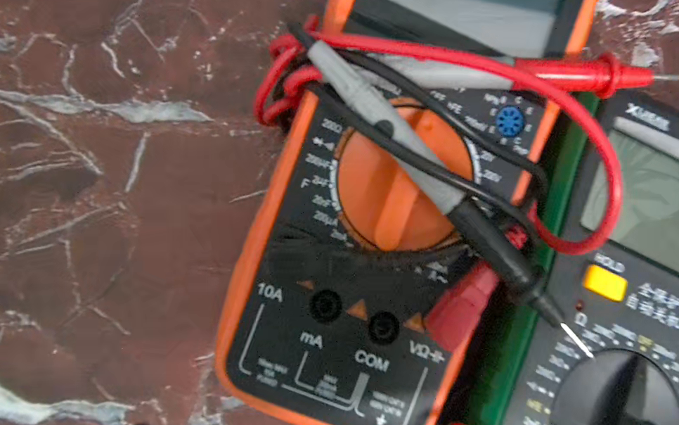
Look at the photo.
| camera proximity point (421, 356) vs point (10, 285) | Point (421, 356). |
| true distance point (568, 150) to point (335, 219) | 0.084 m. |
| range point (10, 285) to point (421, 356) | 0.148 m. |
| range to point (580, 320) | 0.147 m. |
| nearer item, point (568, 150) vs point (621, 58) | Point (568, 150). |
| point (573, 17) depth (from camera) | 0.140 m. |
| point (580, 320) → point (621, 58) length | 0.105 m. |
